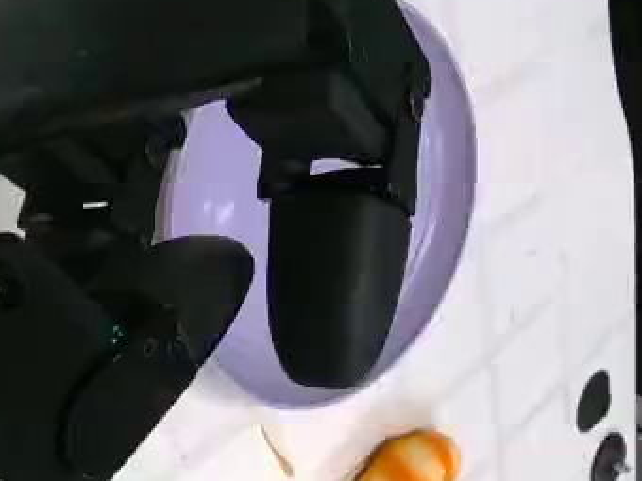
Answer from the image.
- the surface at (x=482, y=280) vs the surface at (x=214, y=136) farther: The surface at (x=482, y=280).
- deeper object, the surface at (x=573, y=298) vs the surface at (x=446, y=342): The surface at (x=573, y=298).
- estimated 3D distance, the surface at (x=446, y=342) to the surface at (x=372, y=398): 69 mm.
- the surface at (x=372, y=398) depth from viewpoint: 431 mm.
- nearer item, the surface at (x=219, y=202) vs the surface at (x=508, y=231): The surface at (x=219, y=202).
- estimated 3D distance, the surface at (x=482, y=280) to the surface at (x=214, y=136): 237 mm.
